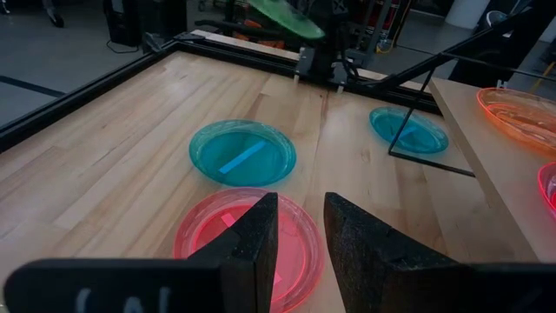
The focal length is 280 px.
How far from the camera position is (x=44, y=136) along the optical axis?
37.9 cm

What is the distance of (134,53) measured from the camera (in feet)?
8.94

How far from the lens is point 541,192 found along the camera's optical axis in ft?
0.67

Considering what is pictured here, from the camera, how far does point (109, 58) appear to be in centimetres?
255.5

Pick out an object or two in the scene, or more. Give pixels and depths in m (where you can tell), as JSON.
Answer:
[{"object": "cyan plate", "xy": [241, 152], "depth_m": 0.423}, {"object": "pink plate", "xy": [208, 234]}]

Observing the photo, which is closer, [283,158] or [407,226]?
[407,226]

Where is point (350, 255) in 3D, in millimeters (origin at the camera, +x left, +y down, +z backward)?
(-20, 27, -78)

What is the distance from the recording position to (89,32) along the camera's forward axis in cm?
293.4

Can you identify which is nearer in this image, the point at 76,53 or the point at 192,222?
the point at 192,222

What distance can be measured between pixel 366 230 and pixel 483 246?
0.39m

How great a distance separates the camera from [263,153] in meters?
0.43

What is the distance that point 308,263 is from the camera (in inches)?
11.71

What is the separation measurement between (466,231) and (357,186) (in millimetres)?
155

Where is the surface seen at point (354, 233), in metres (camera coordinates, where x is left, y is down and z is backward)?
(-0.020, 0.020, -0.075)

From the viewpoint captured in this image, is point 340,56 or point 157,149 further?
point 340,56

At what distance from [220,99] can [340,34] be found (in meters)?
0.29

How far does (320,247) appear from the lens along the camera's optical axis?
0.32m

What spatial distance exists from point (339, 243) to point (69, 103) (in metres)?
0.50
